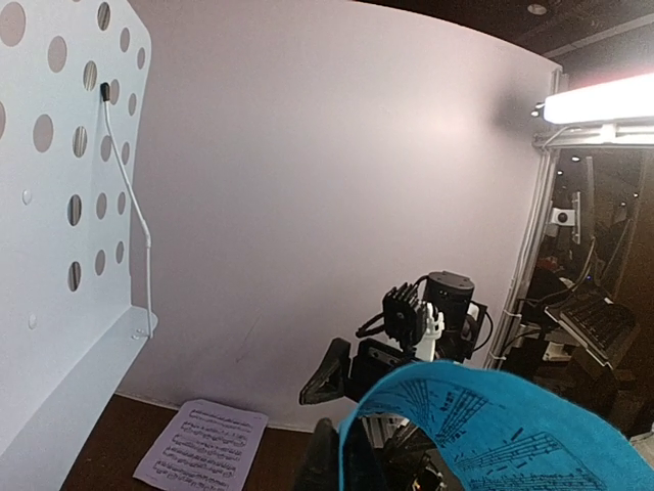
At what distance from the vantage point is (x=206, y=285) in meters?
0.698

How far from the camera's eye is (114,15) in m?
0.160

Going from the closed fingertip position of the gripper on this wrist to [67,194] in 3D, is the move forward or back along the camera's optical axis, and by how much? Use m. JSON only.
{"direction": "forward", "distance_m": 0.066}

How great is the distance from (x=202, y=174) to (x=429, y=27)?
546 mm

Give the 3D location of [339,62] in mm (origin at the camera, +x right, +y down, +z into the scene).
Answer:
(7, -370, 590)

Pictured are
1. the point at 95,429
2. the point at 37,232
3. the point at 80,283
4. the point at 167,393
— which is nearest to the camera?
the point at 37,232

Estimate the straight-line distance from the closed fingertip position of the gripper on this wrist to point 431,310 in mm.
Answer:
218

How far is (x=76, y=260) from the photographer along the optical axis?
0.585ft

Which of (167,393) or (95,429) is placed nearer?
(95,429)

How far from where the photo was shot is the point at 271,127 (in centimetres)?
62.0

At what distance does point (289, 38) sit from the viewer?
57.4cm

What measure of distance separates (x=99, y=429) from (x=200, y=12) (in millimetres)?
911

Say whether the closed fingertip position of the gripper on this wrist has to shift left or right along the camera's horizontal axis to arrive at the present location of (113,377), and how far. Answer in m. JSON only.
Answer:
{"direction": "left", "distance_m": 0.146}

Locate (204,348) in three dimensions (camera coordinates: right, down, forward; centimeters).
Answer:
(-30.2, 21.1, 73.4)

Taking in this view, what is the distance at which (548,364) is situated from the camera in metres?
1.168

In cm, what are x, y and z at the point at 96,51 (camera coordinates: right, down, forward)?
(-15.0, -12.8, 15.3)

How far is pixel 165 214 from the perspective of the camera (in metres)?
0.656

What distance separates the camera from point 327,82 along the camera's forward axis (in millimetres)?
600

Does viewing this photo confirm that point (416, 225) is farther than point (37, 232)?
Yes

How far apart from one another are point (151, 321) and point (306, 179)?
17.27 inches

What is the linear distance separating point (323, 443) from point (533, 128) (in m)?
0.768

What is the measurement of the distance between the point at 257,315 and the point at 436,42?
26.78 inches

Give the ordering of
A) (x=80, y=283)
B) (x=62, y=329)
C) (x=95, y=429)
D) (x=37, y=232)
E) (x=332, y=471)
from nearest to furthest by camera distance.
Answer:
(x=332, y=471) → (x=37, y=232) → (x=62, y=329) → (x=80, y=283) → (x=95, y=429)

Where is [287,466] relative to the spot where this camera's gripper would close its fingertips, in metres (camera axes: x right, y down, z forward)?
(-0.101, 0.378, 0.519)

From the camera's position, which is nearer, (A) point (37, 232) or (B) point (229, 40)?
(A) point (37, 232)

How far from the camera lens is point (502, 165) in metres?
0.646

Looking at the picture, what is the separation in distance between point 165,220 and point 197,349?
0.302 metres
